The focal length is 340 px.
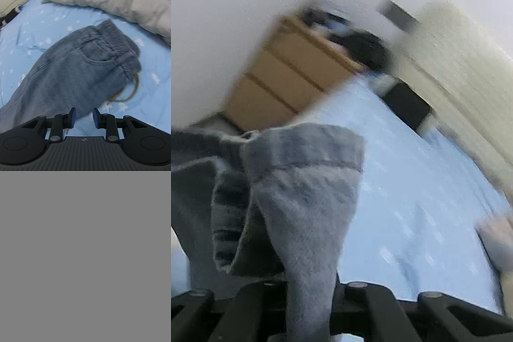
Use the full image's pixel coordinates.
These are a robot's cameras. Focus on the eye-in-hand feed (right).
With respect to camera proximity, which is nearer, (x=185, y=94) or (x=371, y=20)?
(x=185, y=94)

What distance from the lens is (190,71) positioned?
0.943 metres

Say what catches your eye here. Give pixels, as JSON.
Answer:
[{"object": "trouser leg", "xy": [301, 195]}]

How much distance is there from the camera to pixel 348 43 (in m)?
1.296

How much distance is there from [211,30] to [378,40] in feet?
2.389

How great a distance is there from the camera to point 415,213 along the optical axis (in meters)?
0.841

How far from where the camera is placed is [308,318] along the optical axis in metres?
0.093

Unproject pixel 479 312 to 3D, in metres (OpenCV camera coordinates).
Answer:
(0.039, 0.039, 0.083)

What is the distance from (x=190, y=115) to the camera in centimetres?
115.4

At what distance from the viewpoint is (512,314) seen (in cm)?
74.8

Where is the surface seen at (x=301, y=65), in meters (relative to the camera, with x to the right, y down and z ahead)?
(-0.152, -0.411, 1.266)

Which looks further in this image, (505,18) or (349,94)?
(505,18)

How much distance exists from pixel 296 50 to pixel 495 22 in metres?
0.911

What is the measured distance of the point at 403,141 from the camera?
44.44 inches

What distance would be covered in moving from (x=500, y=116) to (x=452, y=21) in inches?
18.88

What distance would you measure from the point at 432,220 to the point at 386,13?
1.045 metres

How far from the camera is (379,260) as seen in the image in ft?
2.029
